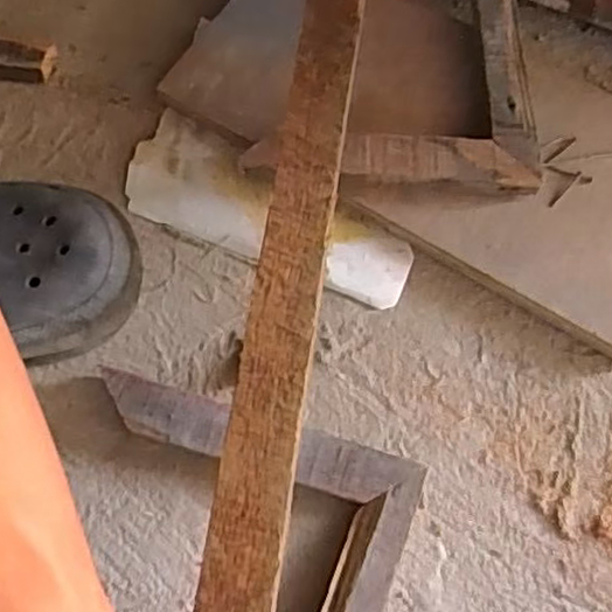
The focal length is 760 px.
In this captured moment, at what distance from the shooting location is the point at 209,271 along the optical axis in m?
0.510

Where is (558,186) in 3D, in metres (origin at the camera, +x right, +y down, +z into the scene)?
(0.173, -0.082, 0.516)

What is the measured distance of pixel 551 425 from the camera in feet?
1.588

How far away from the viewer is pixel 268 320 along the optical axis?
41.1 centimetres

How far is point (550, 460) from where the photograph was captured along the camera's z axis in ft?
1.563

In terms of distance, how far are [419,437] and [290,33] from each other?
0.305 meters

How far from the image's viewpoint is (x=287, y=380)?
40.3 cm

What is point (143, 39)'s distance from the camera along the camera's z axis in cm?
57.5

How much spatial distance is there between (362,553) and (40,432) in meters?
0.223

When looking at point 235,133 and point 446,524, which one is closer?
point 446,524

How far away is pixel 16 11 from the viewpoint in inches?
22.84

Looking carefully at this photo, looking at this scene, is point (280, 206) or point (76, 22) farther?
point (76, 22)

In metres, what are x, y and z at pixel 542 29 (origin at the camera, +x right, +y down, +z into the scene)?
(0.189, -0.220, 0.592)

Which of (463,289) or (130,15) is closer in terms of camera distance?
(463,289)

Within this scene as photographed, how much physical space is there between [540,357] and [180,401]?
0.230 meters

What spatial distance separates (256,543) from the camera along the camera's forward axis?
382 mm

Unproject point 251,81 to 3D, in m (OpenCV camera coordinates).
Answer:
(-0.040, -0.164, 0.544)

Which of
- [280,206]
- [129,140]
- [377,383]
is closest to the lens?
[280,206]

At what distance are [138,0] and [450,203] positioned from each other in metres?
0.304

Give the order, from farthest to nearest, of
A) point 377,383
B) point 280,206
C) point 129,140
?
point 129,140, point 377,383, point 280,206

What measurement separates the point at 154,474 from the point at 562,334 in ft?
0.895

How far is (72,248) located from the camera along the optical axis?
43.4cm

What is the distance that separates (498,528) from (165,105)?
361 millimetres
